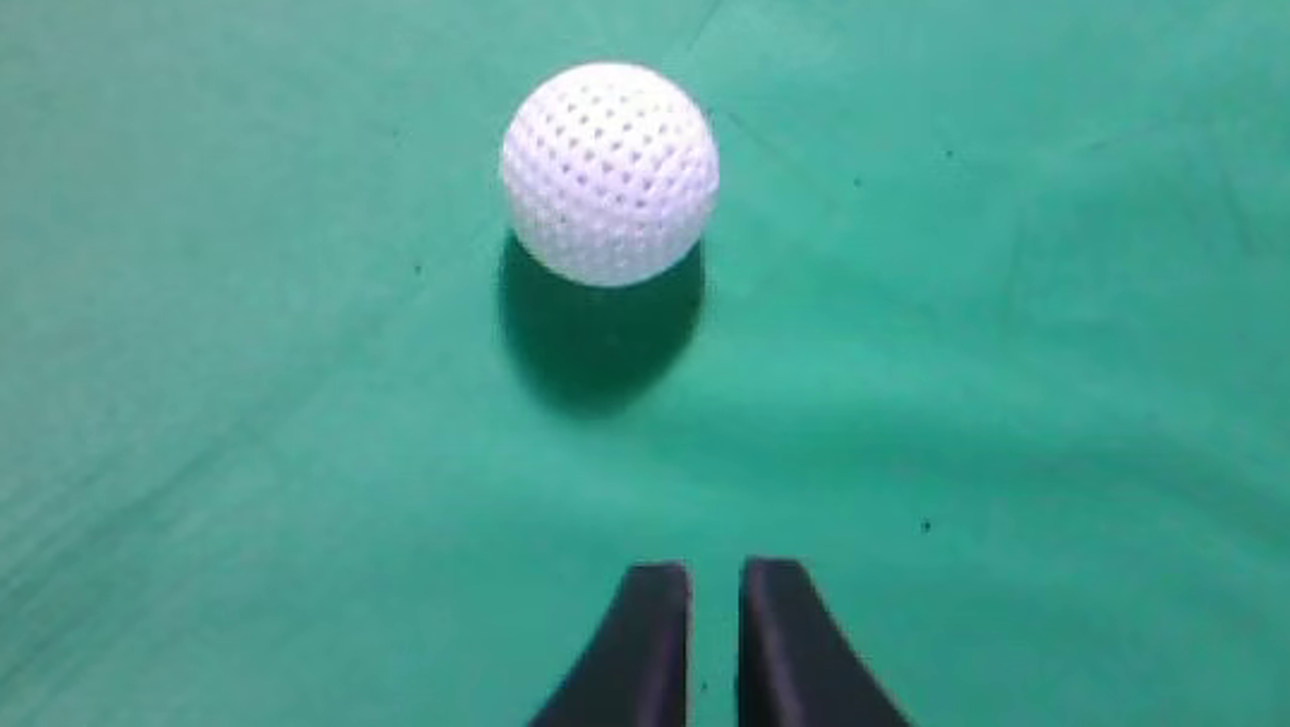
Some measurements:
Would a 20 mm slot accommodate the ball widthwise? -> no
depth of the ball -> Seen from the camera, the ball lies at a depth of 191 mm.
